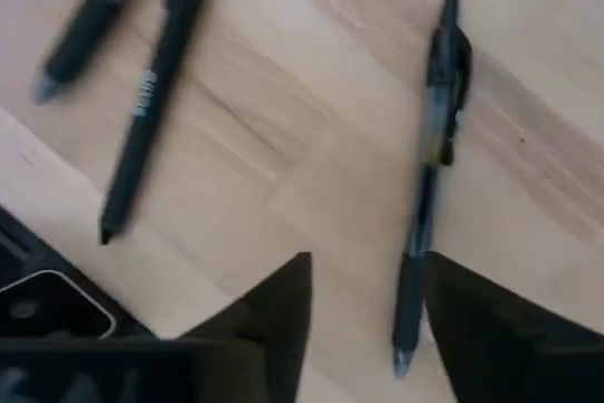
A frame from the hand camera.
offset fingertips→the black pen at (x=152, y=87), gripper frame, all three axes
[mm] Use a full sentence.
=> From the current fingertip position, the black pen at (x=152, y=87) is reached by moving 79mm left, 49mm up and 48mm forward.
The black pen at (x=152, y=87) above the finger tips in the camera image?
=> Yes.
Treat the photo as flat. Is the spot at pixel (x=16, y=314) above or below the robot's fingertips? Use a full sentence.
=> The spot at pixel (x=16, y=314) appears below the robot's fingertips in the photo.
